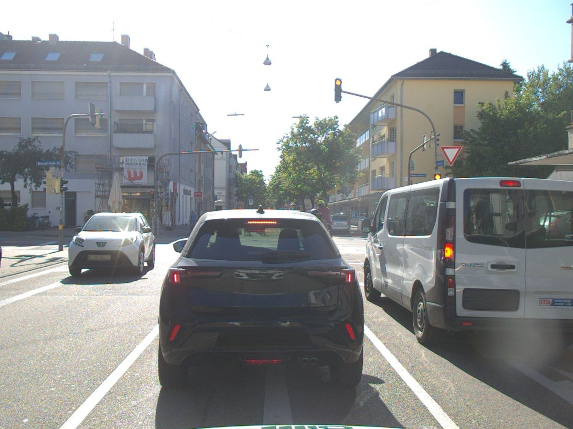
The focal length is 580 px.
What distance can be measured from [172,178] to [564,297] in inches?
1713

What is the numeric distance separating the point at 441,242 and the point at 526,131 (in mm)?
35474

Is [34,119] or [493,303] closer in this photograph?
[493,303]

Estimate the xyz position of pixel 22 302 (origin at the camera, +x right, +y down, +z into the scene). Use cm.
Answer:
(-454, 145, 986)

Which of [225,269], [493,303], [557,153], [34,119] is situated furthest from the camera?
[34,119]

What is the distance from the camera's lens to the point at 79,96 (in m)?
46.6

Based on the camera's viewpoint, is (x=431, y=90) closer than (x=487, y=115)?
No

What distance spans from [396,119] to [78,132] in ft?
85.1

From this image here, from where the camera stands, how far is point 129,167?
4410 cm

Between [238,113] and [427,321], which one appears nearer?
[427,321]

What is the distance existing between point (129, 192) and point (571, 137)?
3700 cm

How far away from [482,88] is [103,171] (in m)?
31.3

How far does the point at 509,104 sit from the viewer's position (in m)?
39.9

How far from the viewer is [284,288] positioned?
15.0 ft

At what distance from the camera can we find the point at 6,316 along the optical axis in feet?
28.1

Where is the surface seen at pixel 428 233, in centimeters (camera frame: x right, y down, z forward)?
(165, 21, 678)

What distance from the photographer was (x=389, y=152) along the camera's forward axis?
47760 millimetres

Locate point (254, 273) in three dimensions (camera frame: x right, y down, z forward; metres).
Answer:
(-0.26, 0.45, 4.62)

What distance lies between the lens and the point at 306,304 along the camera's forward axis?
4565 millimetres

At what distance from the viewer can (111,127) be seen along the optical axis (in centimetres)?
4641

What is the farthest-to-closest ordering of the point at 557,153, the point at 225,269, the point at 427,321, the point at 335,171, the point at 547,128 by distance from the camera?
the point at 335,171 → the point at 547,128 → the point at 557,153 → the point at 427,321 → the point at 225,269

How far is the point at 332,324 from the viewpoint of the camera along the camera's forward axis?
459 cm

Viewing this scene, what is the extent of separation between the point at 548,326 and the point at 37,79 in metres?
47.5
